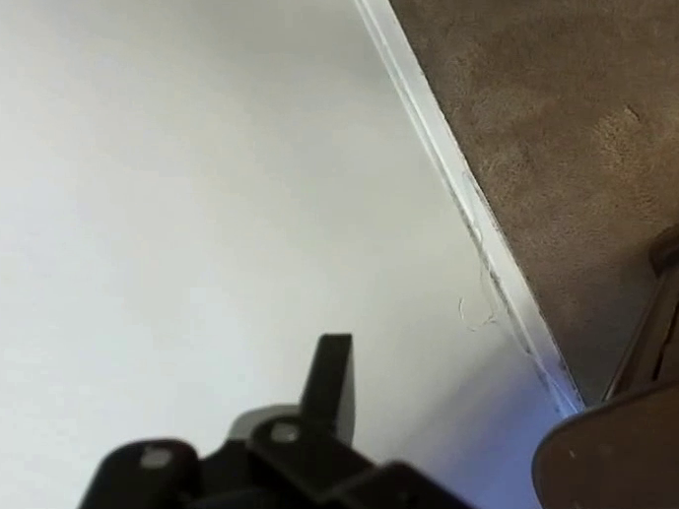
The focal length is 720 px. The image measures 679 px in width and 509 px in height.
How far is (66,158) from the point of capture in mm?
539

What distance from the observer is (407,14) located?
3.807 ft

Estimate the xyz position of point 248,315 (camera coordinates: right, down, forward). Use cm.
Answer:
(-7.4, 5.1, 61.5)

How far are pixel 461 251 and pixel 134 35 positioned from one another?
546 millimetres

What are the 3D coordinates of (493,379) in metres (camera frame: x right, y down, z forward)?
(0.203, 0.165, 0.932)

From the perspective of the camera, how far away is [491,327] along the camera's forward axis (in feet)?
3.281

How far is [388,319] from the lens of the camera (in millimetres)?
788

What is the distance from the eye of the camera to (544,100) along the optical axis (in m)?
1.075

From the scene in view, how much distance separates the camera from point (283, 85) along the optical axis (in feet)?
2.723

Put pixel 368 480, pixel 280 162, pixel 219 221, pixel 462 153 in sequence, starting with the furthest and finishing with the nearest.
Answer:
pixel 462 153
pixel 280 162
pixel 219 221
pixel 368 480

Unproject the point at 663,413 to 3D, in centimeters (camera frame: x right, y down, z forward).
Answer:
(14.8, 7.3, 31.5)

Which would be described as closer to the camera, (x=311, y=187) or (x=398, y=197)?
(x=311, y=187)

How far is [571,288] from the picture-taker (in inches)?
43.00

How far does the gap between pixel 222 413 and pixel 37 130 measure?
0.239m

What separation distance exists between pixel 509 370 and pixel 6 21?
0.715 m

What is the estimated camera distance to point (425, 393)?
30.71 inches

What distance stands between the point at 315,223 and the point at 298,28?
0.300 m

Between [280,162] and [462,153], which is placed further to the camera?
[462,153]

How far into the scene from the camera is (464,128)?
114.4 cm

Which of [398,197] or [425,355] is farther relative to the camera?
[398,197]

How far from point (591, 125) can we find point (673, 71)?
0.133 meters

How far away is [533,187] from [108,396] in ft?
2.599

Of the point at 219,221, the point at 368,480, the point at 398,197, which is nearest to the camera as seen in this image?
the point at 368,480
